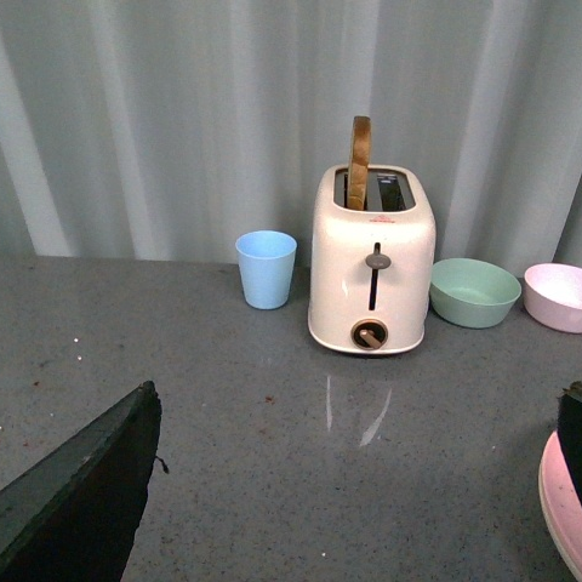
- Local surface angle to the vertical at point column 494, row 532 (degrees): 90
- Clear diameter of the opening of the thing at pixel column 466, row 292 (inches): 4.6
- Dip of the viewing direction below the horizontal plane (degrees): 30
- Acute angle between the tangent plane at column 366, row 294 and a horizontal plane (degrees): 88
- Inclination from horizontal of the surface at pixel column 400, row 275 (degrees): 89
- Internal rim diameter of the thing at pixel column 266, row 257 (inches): 2.9
